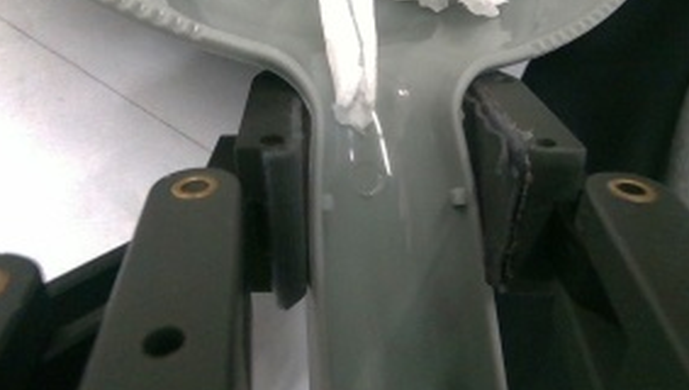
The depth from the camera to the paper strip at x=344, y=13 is 0.103 meters.
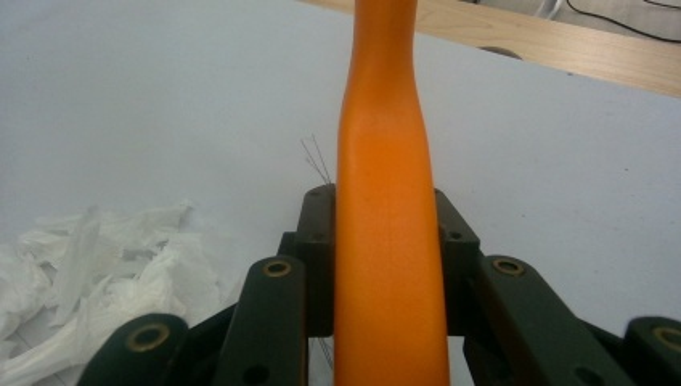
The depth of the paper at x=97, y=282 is 0.153 meters.
